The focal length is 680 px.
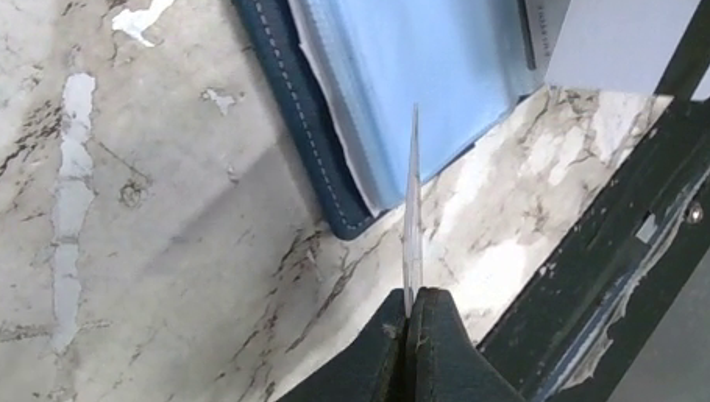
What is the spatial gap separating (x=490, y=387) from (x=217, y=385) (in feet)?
0.404

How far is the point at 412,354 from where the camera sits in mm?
104

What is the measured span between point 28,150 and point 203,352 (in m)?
0.070

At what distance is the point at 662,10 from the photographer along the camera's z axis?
174 millimetres

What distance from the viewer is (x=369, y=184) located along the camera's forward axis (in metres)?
0.194

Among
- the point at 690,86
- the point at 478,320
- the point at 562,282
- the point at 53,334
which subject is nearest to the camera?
the point at 53,334

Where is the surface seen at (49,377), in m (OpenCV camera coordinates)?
(-0.069, 0.041, 0.164)

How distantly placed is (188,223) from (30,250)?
35 mm

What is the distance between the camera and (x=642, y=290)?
34.7 cm

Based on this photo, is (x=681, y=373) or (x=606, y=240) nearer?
(x=606, y=240)

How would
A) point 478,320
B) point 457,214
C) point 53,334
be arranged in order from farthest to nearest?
point 478,320
point 457,214
point 53,334

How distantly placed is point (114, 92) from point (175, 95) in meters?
0.014

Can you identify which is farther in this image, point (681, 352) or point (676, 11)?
point (681, 352)

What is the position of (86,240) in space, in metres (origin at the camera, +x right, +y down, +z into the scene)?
(-0.059, 0.009, 0.160)

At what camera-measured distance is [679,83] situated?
0.192 m

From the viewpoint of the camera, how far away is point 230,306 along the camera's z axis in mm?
189

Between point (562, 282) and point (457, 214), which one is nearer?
point (457, 214)

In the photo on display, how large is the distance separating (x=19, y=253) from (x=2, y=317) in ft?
0.048

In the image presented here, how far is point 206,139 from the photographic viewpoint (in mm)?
170

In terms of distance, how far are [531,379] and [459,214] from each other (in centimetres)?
11.0

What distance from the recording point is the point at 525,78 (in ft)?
0.731

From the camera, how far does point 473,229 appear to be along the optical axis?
245 millimetres

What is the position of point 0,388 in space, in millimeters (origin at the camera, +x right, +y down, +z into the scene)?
(-77, 41, 158)
